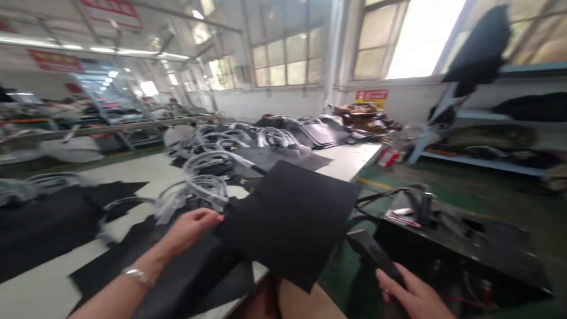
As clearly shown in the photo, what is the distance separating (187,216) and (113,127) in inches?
68.55

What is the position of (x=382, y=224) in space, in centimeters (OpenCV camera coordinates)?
(43.1, 37.7, 64.3)

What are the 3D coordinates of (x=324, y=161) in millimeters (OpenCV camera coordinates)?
(247, 16, 888)

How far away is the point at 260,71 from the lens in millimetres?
3928

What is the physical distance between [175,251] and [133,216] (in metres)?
0.384

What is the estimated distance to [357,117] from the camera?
1.994 metres

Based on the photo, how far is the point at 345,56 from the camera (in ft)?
7.466

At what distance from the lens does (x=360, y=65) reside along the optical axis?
2216 millimetres

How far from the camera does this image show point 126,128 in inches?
52.88

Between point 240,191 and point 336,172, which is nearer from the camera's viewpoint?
point 240,191

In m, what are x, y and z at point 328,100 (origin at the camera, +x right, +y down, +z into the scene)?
(0.426, -0.735, 1.385)

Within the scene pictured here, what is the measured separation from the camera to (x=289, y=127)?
4.117ft

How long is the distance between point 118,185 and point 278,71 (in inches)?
163.74

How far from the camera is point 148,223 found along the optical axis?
487 mm

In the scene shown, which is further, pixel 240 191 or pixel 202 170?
pixel 202 170

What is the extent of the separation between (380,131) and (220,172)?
1.867 meters

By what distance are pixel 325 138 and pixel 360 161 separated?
1.177ft

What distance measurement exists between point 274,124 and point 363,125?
122.6 centimetres

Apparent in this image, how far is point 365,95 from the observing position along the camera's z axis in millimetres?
2616

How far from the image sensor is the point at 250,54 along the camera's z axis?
3.795 m
